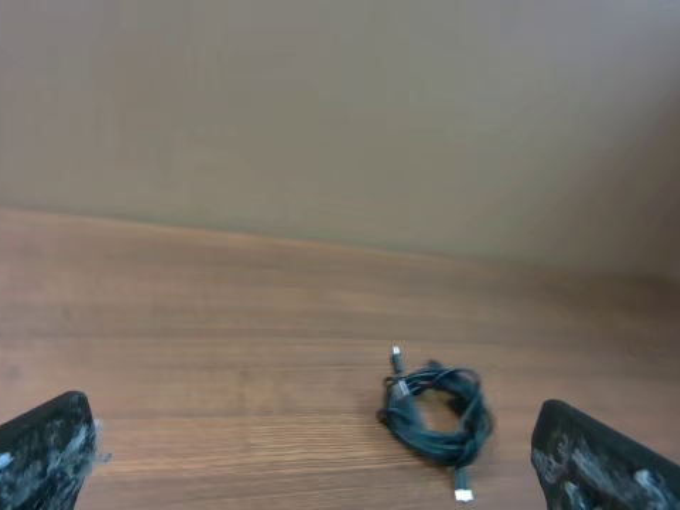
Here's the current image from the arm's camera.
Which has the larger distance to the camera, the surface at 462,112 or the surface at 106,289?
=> the surface at 462,112
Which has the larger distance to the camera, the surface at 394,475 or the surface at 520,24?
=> the surface at 520,24
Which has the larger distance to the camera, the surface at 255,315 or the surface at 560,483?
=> the surface at 255,315
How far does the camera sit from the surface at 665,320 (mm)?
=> 748 millimetres
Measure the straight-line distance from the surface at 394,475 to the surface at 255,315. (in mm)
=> 207 millimetres
